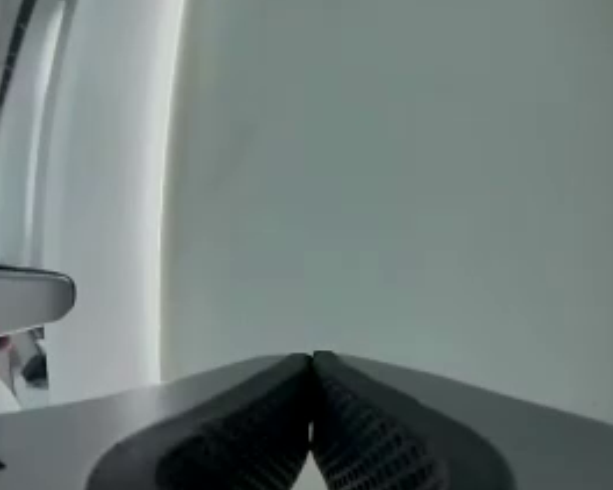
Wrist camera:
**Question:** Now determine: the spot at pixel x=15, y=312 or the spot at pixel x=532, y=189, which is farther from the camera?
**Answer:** spot at pixel x=532, y=189

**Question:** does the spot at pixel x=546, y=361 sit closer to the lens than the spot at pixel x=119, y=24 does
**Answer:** yep

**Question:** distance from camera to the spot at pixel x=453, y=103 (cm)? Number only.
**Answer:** 28.5

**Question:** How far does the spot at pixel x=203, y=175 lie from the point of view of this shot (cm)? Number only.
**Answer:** 55.6

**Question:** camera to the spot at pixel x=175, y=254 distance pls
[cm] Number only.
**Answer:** 62.7

